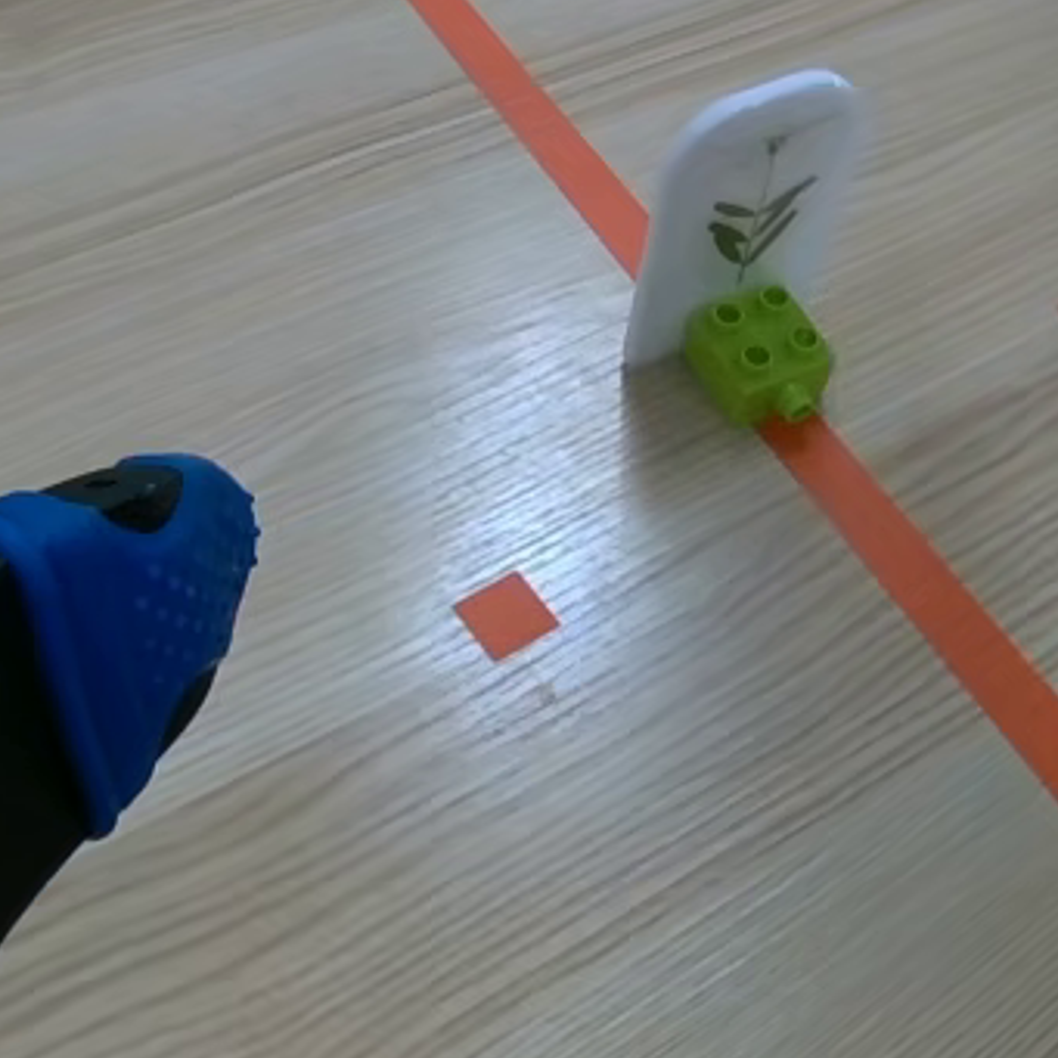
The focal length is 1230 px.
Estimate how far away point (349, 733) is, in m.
0.293
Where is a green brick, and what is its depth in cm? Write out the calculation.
Location: (758, 355)
Opposite edges: (721, 297), (800, 416)
Size in pixels = √((800 − 721)² + (416 − 297)²) = 143 px
Actual size ≈ 4.0 cm
Depth = focal length × actual size / size in pixels = 1230 × 4.0 / 143 = 34.4 cm
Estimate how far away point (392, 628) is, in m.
0.308
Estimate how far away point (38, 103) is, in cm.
39.5
